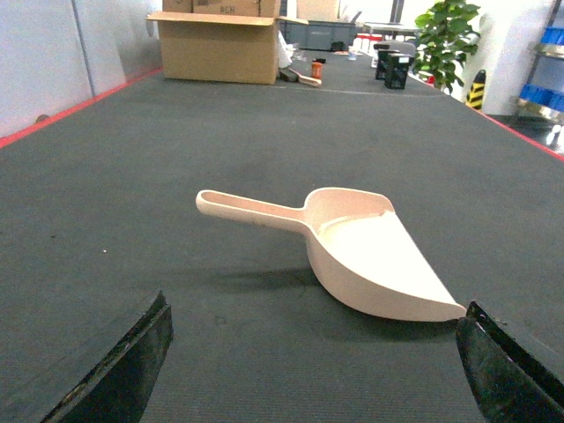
Q1. Who's closer to the camera, the spot at 241,384 or the spot at 362,334?
A1. The spot at 241,384, by the look of it.

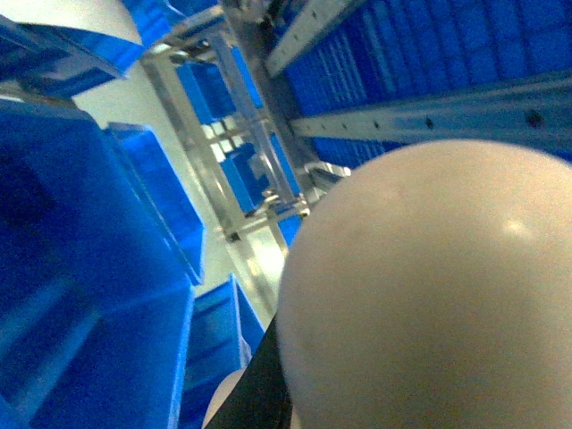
Q2. Who's closer to the camera, the spot at 88,318 or the spot at 370,220?
A2. The spot at 370,220, by the look of it.

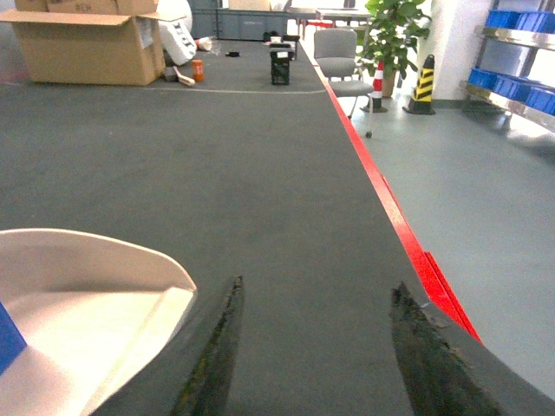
Q3. Who's closer to the camera, the spot at 98,289 or the spot at 159,40?
A3. The spot at 98,289, by the look of it.

